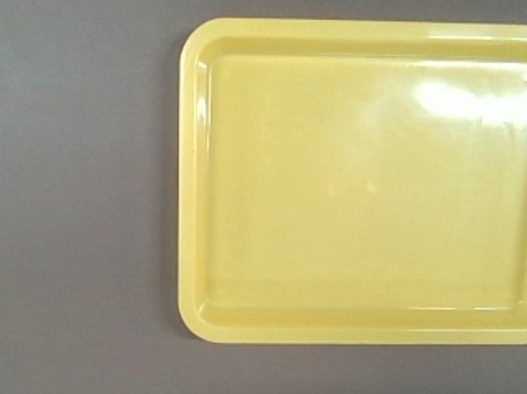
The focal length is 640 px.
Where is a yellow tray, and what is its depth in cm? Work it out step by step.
Position in the image: (381, 169)
Opposite edges: (379, 342), (386, 22)
Apparent size = sqrt((386 - 379)^2 + (342 - 22)^2) = 320 px
Actual size: about 26.5 cm
Depth = focal length * actual size / apparent size = 640 * 26.5 / 320 = 53.0 cm
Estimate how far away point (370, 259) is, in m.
0.566
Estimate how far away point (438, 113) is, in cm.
54.6
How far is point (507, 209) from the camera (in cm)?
56.1
